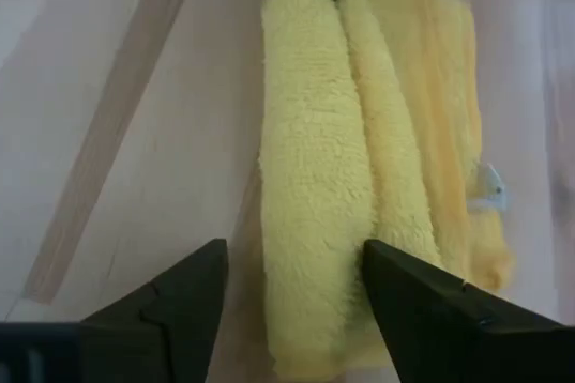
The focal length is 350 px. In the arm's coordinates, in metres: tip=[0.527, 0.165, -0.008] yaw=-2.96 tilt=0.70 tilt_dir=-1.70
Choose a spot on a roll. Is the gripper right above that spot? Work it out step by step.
Roll: at (314, 180)
Spot straight below the gripper: (295, 251)
Error right in the picture ~ 0.001 m
Error up in the picture ~ 0.019 m
Picture right, in the arm's axes = (cos(yaw), sin(yaw)) = (cos(-2.96), sin(-2.96)) = (-0.984, -0.181)
Picture up, in the arm's axes = (-sin(yaw), cos(yaw)) = (0.181, -0.984)
Move = error right * picture right + error up * picture up = 0.001 * (-0.984, -0.181) + 0.019 * (0.181, -0.984) = (0.002, -0.019) m
Target = tip + move = (0.527, 0.165) + (0.002, -0.019) = (0.529, 0.146) m
Distance to move = sqrt(0.002**2 + (-0.019)**2) = 0.019 m
Lined up (within 0.02 m)? 0.019 < 0.02, so yes
